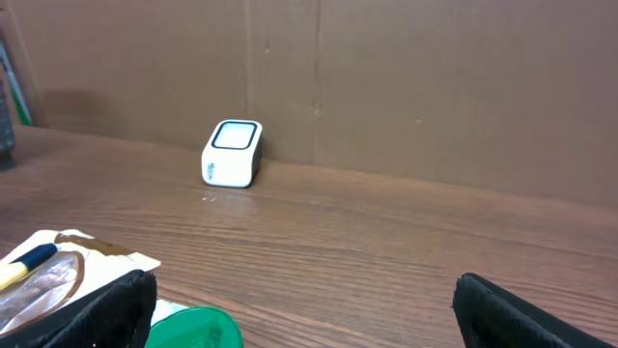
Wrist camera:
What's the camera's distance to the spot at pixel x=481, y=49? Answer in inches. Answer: 19.3 in
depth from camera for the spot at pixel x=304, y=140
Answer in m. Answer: 0.644 m
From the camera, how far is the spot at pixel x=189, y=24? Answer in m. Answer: 0.621 m
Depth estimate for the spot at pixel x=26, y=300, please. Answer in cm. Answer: 28.1 cm
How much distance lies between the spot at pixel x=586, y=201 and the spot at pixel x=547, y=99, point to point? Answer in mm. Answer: 198 mm
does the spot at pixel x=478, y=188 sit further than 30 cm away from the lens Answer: yes
